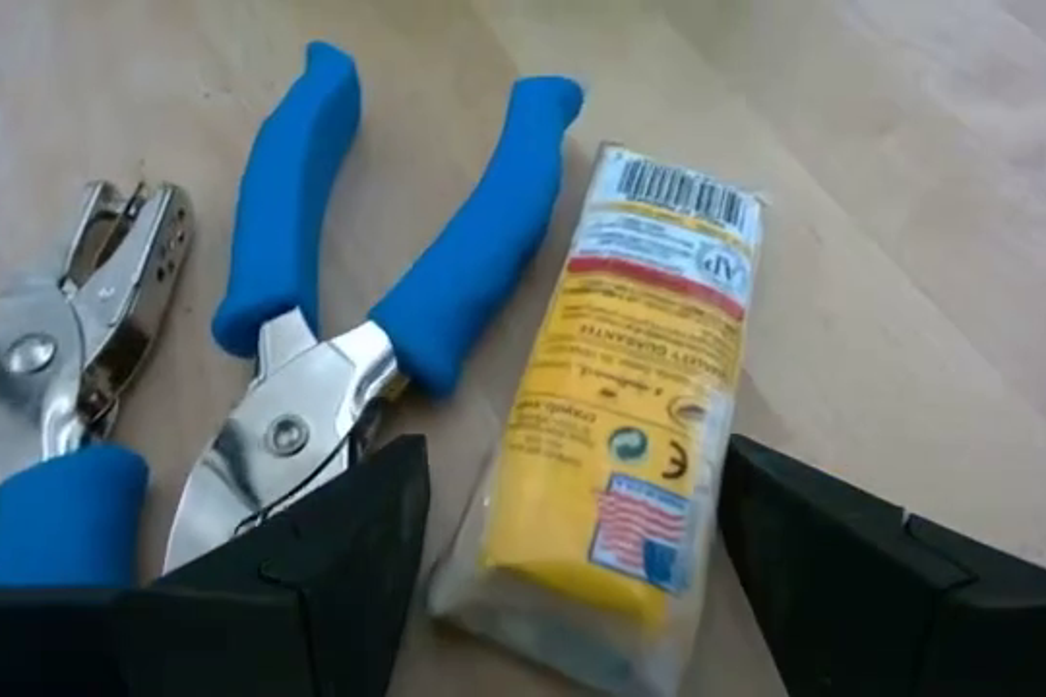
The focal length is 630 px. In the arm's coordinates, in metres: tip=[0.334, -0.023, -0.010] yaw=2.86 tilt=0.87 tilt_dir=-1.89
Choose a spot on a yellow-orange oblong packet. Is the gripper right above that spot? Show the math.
Yellow-orange oblong packet: at (616, 436)
Where the gripper would land: (570, 460)
Gap right in the picture ≈ 0.002 m
Gap up in the picture ≈ -0.007 m (measured in the arm's xy plane; from this camera angle, the point appears above the landing spot)
Picture right, in the arm's axes = (cos(yaw), sin(yaw)) = (cos(2.86), sin(2.86)) = (-0.961, 0.278)
Picture up, in the arm's axes = (-sin(yaw), cos(yaw)) = (-0.278, -0.961)
Move = gap right × picture right + gap up × picture up = 0.002 × (-0.961, 0.278) + (-0.007) × (-0.278, -0.961) = (0.000, 0.007) m
New position = tip + move = (0.334, -0.023) + (0.000, 0.007) = (0.334, -0.016) m
Length of the move = √(0.000² + 0.007²) = 0.007 m
Lined up (within 0.02 m)? 0.007 < 0.02, so yes
